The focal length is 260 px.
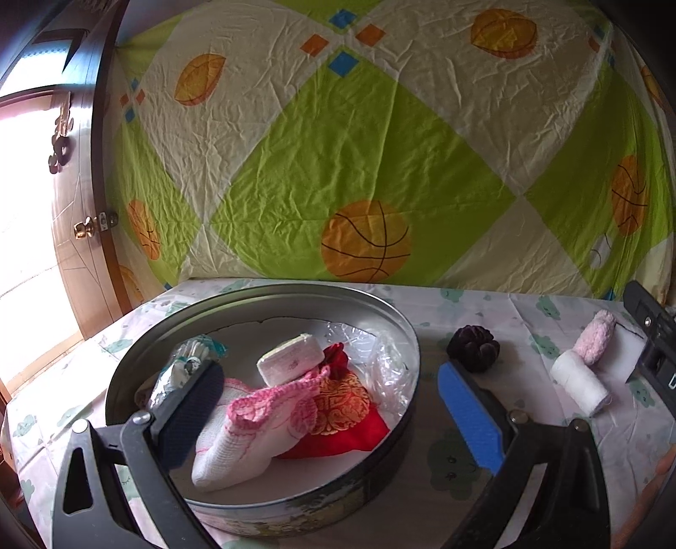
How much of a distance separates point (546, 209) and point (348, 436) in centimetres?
43.3

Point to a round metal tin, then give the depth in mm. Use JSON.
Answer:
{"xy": [392, 312], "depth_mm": 235}

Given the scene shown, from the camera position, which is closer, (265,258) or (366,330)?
(366,330)

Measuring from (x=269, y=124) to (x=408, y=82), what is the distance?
0.743 feet

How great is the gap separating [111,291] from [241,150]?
24.43 inches

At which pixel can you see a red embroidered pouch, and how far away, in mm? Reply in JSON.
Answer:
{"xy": [342, 405], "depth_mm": 164}

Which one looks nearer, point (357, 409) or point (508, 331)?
point (357, 409)

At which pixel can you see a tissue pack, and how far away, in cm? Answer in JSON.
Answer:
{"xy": [292, 359], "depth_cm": 19.0}

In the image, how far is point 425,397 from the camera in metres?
0.21

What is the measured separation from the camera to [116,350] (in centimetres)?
29.5

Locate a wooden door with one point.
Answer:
[80, 220]

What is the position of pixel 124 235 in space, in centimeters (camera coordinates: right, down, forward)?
(-65.9, -16.9, 62.0)

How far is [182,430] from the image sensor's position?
6.8 cm

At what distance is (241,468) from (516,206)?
0.45 metres

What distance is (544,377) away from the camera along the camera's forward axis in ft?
0.63

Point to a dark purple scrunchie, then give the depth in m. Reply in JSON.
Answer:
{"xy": [471, 348], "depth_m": 0.228}

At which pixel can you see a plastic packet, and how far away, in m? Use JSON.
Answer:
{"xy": [185, 359], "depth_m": 0.195}

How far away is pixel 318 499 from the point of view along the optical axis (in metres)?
0.09

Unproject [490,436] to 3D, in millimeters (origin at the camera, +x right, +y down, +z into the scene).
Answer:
(51, 47, 61)

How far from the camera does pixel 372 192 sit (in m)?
0.36

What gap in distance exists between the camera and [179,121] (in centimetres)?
38.3

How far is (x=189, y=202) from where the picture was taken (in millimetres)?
456

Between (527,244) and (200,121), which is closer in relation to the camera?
(527,244)
